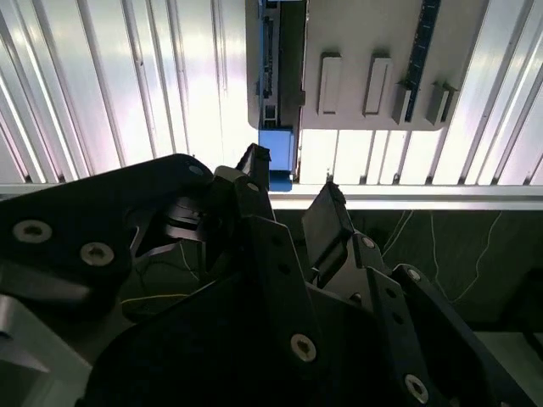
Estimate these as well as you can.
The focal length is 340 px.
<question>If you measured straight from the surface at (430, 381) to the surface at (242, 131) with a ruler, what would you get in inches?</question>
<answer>12.6 inches or so.</answer>
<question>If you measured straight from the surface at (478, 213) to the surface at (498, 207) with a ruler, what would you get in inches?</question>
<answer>48.7 inches or so.</answer>
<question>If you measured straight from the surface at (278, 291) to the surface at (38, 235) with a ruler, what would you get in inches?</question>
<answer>2.0 inches or so.</answer>
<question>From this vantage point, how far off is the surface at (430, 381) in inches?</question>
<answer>The depth is 2.8 inches.</answer>
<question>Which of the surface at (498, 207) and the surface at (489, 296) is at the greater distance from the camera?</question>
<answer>I think the surface at (489, 296).</answer>
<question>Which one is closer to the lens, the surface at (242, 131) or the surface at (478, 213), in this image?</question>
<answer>Looks like the surface at (242, 131).</answer>
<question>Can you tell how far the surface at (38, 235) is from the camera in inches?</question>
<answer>Estimated at 2.6 inches.</answer>
